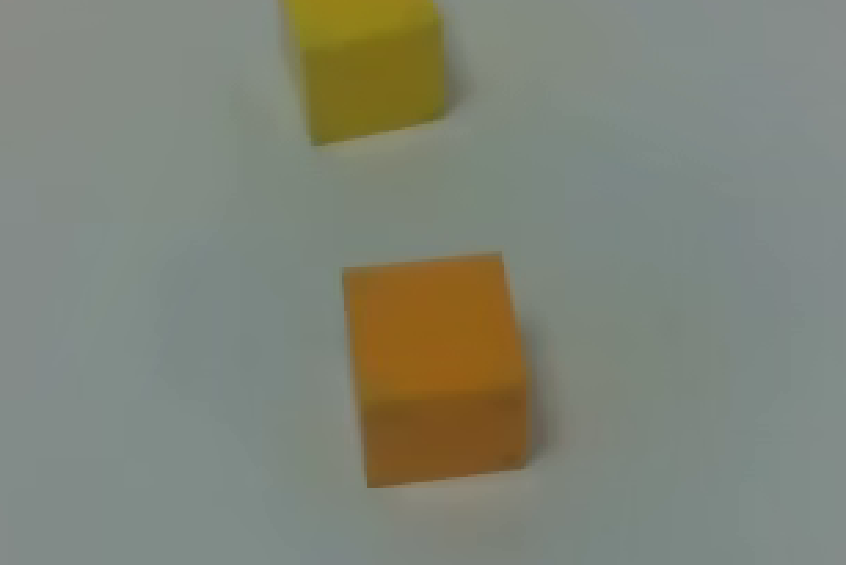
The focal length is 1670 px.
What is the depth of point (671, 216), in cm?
47.1
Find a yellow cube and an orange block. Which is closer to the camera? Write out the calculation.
Yellow cube: pixel (362, 12), depth ≈ 46.5 cm
Orange block: pixel (439, 381), depth ≈ 38.9 cm
Depths: 38.9 < 46.5
Closer: orange block
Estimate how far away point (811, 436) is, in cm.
42.3
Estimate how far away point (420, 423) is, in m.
0.395
